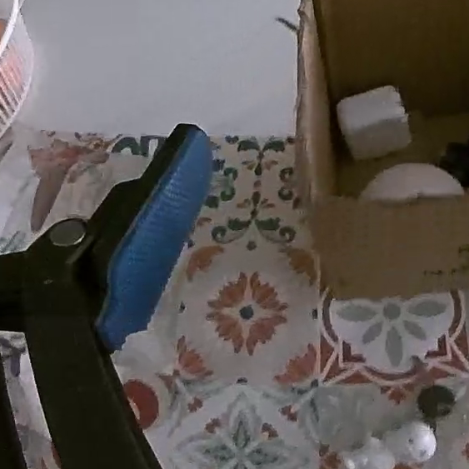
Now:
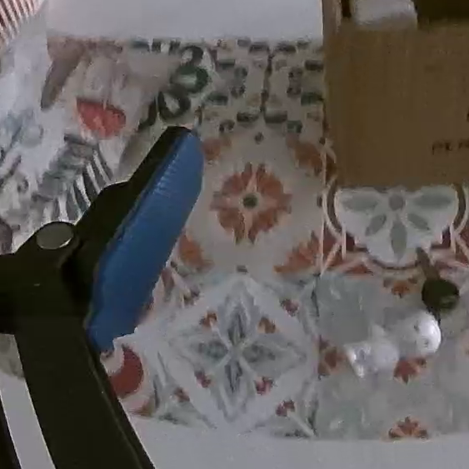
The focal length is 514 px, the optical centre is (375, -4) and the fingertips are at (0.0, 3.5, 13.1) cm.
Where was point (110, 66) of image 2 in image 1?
[96, 181]
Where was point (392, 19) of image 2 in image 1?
[381, 127]
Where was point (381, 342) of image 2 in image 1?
[377, 453]
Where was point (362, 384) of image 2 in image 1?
out of view
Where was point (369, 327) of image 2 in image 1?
[366, 437]
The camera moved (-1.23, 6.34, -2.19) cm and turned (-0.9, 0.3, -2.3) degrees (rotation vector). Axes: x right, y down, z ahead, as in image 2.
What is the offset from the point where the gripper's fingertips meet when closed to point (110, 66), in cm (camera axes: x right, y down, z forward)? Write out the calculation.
Match in image 1: (96, 181)
Lens distortion: too large to triangulate
Estimated depth ≈ 30.9 cm
Right of the camera ≈ -17.8 cm
Down from the camera ≈ 4.6 cm
Offset = (right, down, depth) - fingertips = (-17.8, 4.6, 30.9) - (0.0, 3.5, 13.1) = (-17.8, 1.1, 17.8) cm
Between the fingers? no
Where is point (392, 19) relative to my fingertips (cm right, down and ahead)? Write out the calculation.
Match in image 1: (381, 127)
Lens distortion: small
Without the rotation = (381, 127) rotated by (0.9, -0.3, 2.3) degrees = (373, 119)
Disparity in y = 119 - 19 = 100 px
Pixels from centre = 119 - (-4) = 123 px
Depth = (focal length * move down - pixels from centre * move ahead) / disparity = (514 * 6.34 - 123 * (-2.19)) / 100 = (3258.76 - (-269.37)) / 100 = 3528.13 / 100 = 35.3 cm
Right of the camera = (x - centre x) * depth / focal length = (392 - 375) * 35.3 / 514 = 1.2 cm
Down from the camera = (y - centre y) * depth / focal length = (19 - (-4)) * 35.3 / 514 = 1.6 cm
Offset = (right, down, depth) - fingertips = (1.2, 1.6, 35.3) - (0.0, 3.5, 13.1) = (1.2, -1.9, 22.2) cm
Between the fingers? no
